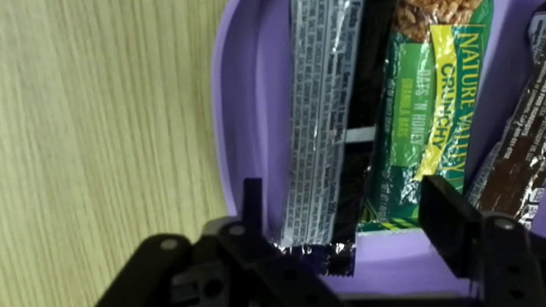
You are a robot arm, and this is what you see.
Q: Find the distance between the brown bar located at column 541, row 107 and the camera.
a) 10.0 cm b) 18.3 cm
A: b
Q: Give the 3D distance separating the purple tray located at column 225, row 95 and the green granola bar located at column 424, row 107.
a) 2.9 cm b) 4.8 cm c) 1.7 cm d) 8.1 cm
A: d
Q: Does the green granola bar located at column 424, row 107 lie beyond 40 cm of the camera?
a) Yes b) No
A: b
